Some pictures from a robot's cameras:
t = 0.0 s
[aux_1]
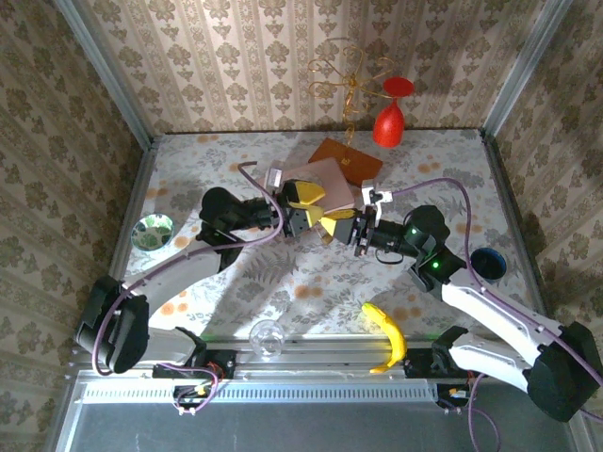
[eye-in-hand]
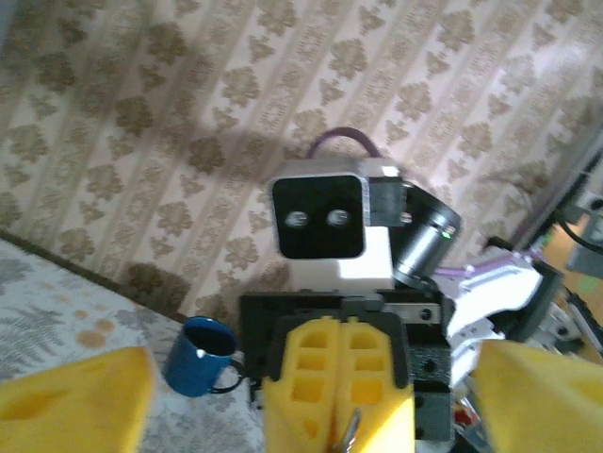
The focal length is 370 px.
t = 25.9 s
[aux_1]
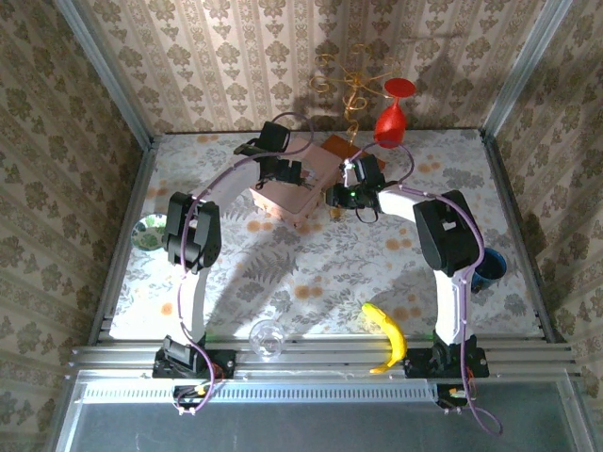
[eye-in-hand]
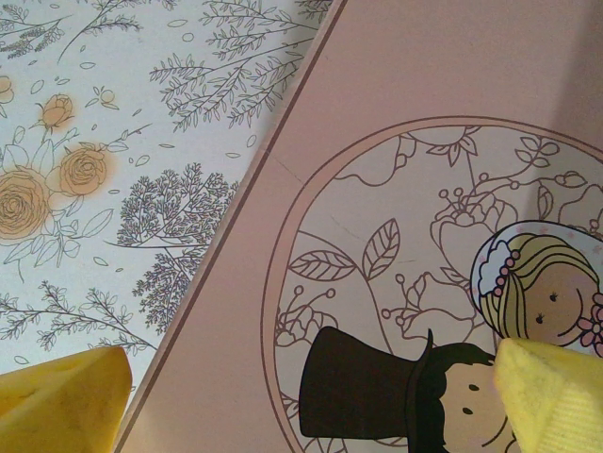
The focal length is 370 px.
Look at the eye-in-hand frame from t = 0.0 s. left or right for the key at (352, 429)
Right
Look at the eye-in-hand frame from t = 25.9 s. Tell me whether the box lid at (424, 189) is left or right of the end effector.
Right
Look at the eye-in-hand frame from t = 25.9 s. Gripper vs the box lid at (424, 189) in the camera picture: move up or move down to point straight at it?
Up
